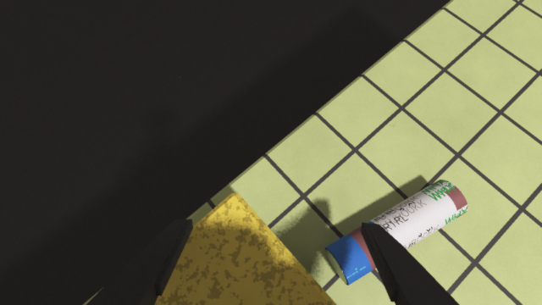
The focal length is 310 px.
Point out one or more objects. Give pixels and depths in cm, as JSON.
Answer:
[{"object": "battery", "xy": [400, 225], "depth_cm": 13.5}]

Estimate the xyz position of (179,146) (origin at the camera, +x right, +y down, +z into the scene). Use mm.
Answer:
(-296, -20, 1001)

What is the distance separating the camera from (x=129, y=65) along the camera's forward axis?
3.679 feet

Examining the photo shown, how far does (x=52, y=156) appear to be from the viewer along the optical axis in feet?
3.289

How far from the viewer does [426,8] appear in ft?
3.850

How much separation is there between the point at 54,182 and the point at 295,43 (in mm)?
923

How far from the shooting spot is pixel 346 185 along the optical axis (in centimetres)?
16.0

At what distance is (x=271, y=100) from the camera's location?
41.39 inches

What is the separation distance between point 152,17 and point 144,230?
2.652 ft

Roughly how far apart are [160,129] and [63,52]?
513 millimetres

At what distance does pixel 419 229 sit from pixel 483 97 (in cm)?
9.5

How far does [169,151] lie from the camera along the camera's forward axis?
0.996m

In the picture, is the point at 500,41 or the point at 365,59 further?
the point at 365,59

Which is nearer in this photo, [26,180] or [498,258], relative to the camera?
[498,258]

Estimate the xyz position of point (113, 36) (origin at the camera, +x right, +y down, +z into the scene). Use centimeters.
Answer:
(-59.7, -44.0, 117.3)

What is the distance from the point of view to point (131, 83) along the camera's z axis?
1.093 m

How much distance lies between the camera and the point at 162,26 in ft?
3.876

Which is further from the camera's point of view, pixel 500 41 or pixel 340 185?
pixel 500 41
